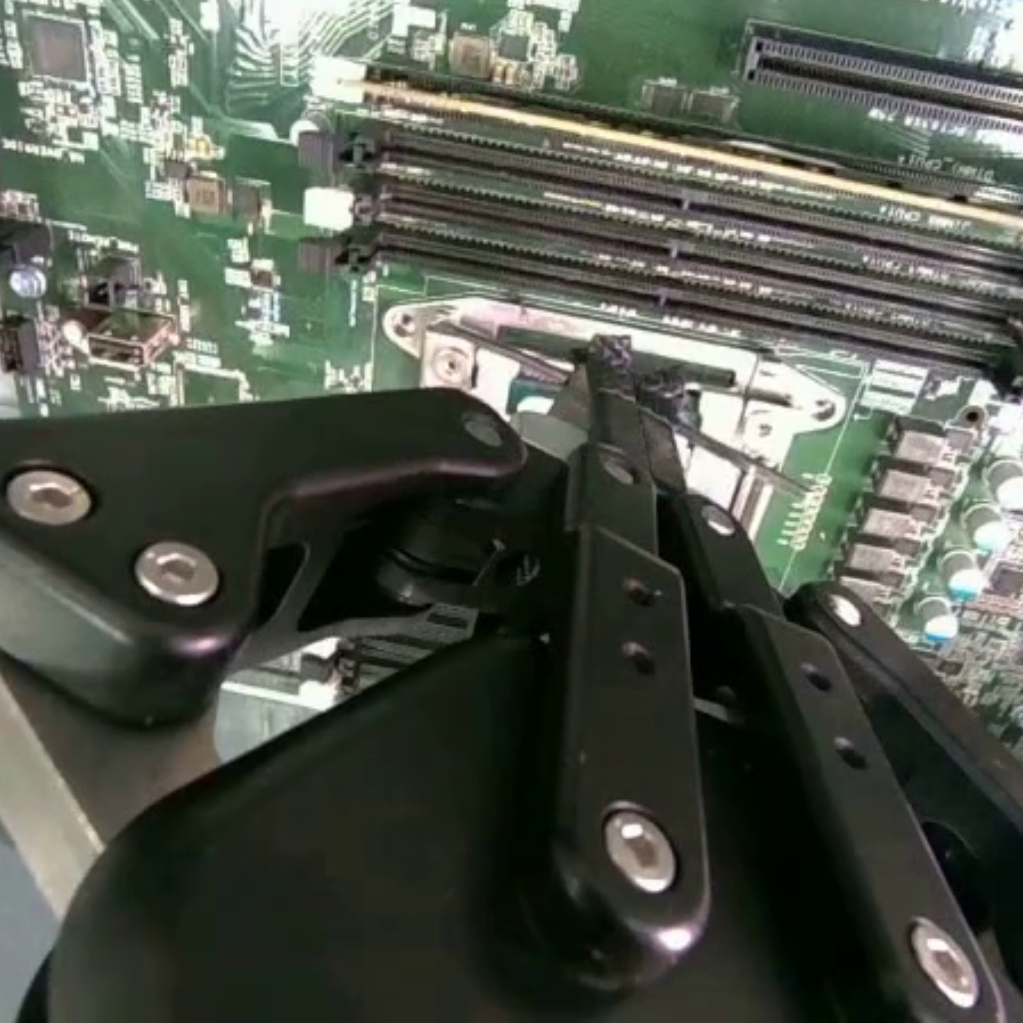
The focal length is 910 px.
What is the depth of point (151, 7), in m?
0.17
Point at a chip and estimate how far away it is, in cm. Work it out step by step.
Location: (55, 42)
Edge pixels: (55, 19), (55, 78)
Apparent span = 78 - 19 = 59 px
Actual span ≈ 1.1 cm
Depth = focal length · actual span / apparent span = 910 · 1.1 / 59 = 17.0 cm
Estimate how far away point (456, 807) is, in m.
0.07
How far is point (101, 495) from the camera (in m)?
0.07
